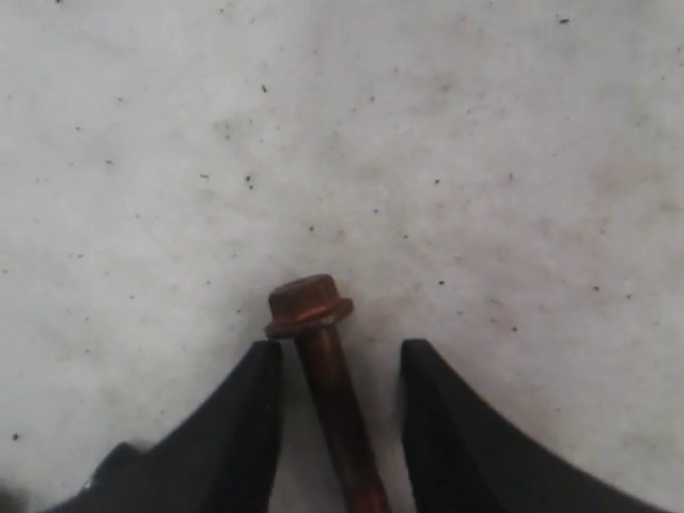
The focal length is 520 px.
- depth of the spot at (589, 242)
- 12.5 cm
- Tell me the distance from the viewpoint to the spot at (617, 257).
- 12.5 cm
- What distance is the spot at (68, 81) from the camera at?
- 12.7 cm
- distance from the spot at (618, 274) to the spot at (154, 221)?
- 11.1 cm
